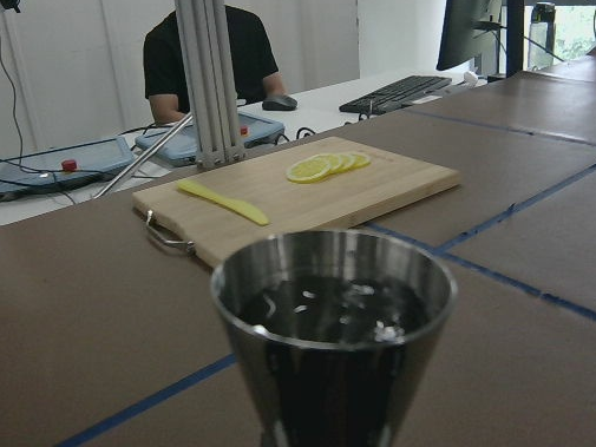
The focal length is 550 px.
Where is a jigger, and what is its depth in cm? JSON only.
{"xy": [333, 314], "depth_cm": 16.6}
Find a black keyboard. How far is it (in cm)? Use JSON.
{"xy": [395, 96], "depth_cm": 151.7}
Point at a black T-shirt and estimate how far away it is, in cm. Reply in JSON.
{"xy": [254, 63], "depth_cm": 194.5}
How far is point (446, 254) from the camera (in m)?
0.511
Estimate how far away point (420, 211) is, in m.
0.603
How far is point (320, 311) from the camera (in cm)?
16.7
